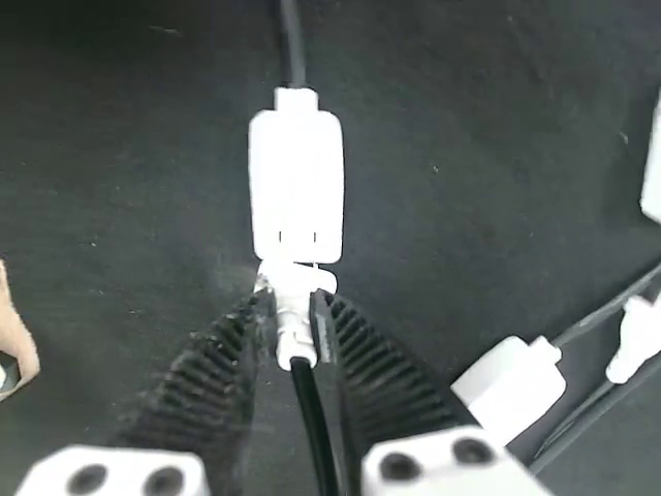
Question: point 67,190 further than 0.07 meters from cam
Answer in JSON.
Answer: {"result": true}

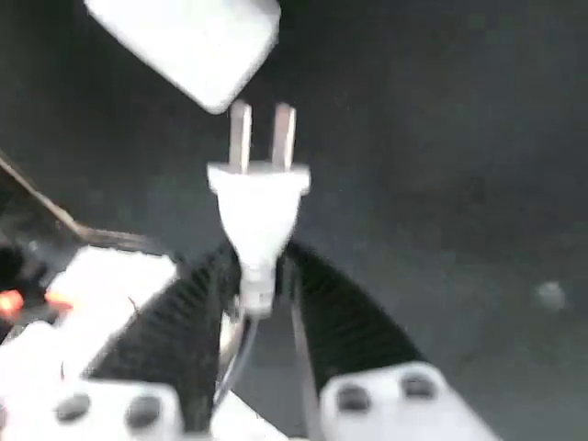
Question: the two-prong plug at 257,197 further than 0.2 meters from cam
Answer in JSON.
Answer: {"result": false}

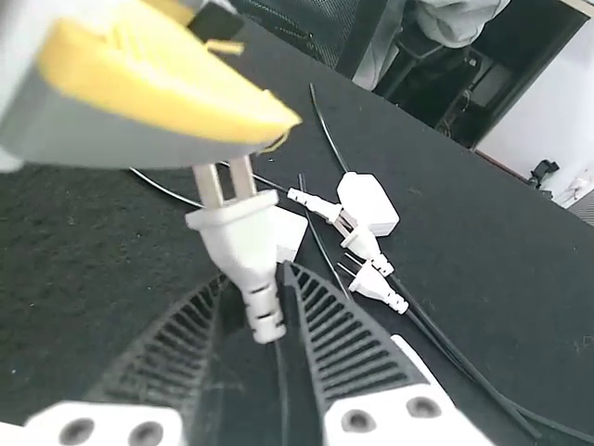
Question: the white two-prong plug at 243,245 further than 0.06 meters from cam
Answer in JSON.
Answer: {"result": true}

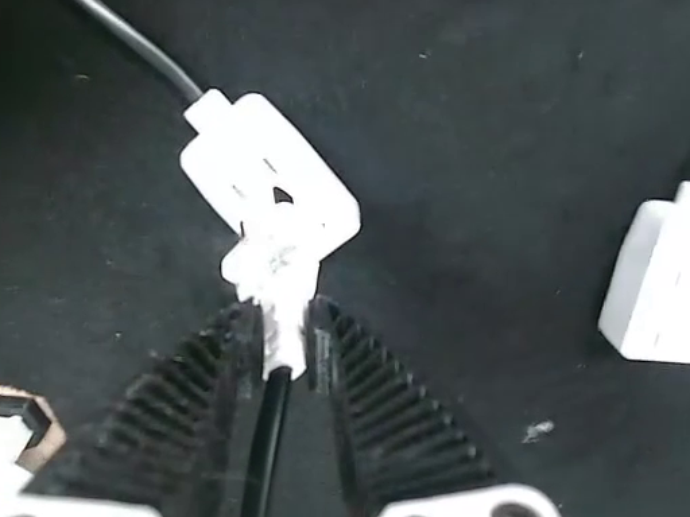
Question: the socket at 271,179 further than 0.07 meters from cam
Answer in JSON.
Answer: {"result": true}

